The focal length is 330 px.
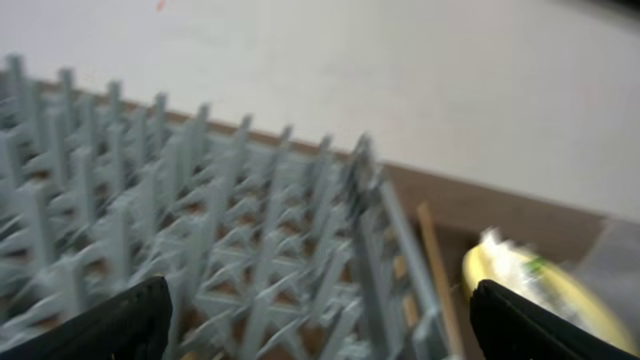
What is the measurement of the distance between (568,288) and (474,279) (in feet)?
0.456

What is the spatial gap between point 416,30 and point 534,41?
0.706 feet

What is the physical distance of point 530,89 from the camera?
60.3 centimetres

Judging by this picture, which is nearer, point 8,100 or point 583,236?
point 8,100

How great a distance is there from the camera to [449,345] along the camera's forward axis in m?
0.186

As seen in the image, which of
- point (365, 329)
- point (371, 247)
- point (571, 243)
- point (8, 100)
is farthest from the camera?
point (571, 243)

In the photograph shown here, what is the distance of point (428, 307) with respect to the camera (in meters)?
0.209

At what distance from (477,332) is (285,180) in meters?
0.380

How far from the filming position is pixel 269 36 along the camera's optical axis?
0.528 m

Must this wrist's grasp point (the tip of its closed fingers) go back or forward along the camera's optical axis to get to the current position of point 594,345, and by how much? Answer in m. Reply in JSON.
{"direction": "back", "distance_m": 0.036}

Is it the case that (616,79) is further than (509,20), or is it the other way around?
(616,79)

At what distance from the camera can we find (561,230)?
2.045 ft

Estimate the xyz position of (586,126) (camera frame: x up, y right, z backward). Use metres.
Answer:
(0.109, 0.532, -0.648)

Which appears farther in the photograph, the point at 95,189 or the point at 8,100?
the point at 8,100

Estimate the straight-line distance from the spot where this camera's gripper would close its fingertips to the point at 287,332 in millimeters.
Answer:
180

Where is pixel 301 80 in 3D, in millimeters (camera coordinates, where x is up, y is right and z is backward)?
(174, -37, -565)

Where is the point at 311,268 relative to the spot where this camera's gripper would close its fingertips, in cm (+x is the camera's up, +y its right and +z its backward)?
(-5.3, -1.0, -22.7)

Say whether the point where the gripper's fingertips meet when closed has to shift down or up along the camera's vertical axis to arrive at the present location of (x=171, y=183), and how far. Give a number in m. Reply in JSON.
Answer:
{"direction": "up", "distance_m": 0.031}

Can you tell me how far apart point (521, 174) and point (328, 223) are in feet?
1.741

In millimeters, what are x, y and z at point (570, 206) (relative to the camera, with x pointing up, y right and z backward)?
(-61, 578, -749)

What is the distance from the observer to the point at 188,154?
1.258ft

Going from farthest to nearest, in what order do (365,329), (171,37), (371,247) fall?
(171,37) → (371,247) → (365,329)

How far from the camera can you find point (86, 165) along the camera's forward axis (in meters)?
0.258

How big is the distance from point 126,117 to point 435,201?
0.493 metres

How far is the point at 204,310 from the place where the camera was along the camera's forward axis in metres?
0.254

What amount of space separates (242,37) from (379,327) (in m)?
0.474

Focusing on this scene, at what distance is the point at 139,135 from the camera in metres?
0.362
